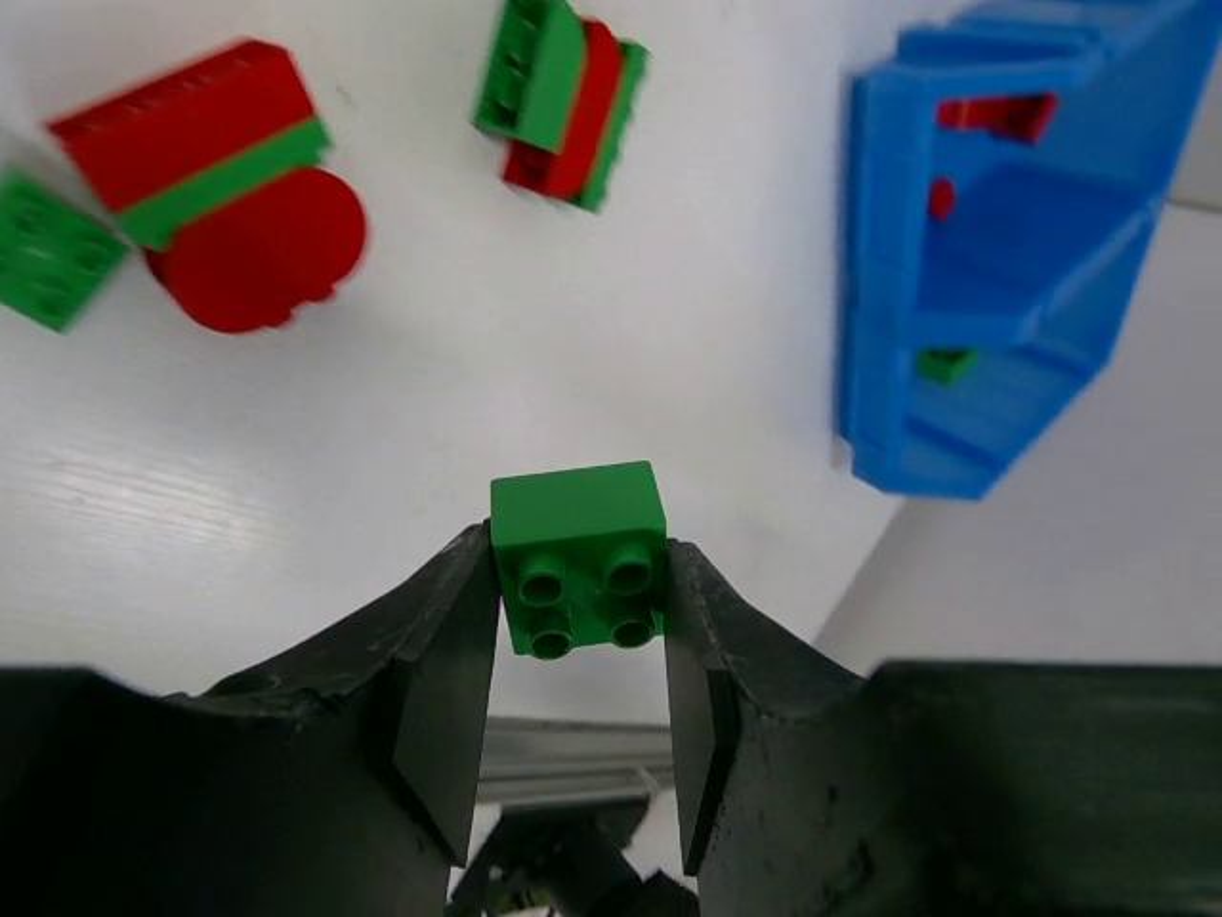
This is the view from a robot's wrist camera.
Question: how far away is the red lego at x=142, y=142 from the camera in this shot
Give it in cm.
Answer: 19.3 cm

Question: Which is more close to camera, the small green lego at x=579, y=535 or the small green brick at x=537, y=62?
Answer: the small green lego

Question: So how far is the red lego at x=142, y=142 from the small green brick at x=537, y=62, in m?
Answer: 0.127 m

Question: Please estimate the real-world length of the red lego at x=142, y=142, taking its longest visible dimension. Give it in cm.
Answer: 6.2 cm

